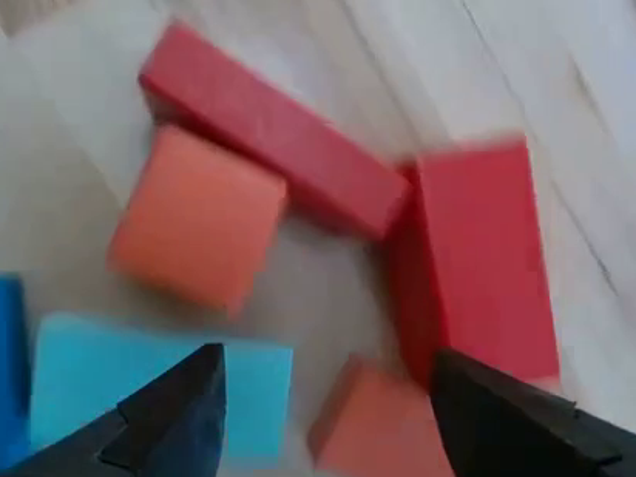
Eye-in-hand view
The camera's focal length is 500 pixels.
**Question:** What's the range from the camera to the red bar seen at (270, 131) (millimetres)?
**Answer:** About 104 mm

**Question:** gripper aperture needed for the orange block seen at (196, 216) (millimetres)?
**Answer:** About 29 mm

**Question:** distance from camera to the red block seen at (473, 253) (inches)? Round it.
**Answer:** About 4 in

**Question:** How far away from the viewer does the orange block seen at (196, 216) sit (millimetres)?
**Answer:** About 104 mm

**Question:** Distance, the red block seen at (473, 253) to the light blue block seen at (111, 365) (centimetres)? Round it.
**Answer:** About 9 cm

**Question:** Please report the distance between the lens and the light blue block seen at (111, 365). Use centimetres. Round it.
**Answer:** About 12 cm

